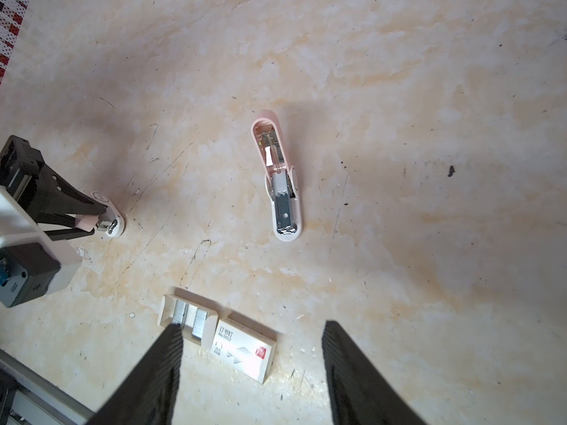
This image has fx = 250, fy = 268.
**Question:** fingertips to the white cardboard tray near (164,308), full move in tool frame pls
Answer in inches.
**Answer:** left 3.4; down 4.9; forward 4.8

